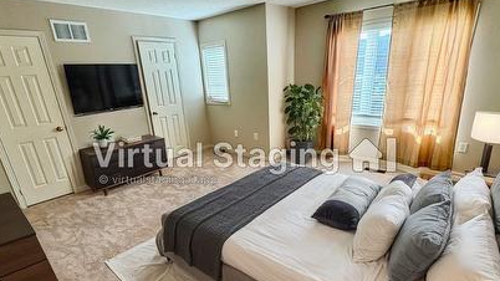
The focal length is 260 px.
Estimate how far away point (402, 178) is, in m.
1.864
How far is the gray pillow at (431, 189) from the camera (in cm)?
150.8
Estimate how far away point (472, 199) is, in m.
1.454
